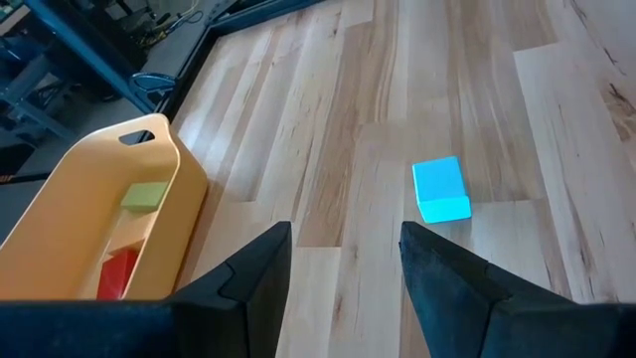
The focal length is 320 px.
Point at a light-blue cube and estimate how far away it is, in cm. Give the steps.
Location: (441, 189)
Opposite edges: (434, 159), (447, 221)
Size in the image = √((447 - 434)² + (221 - 159)²) = 63 px
Real size ≈ 4.1 cm
Distance from the camera = focal length · real size / size in the image = 320 · 4.1 / 63 = 20.8 cm
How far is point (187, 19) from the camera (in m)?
3.37
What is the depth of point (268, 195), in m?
0.29
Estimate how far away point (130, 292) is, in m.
0.23
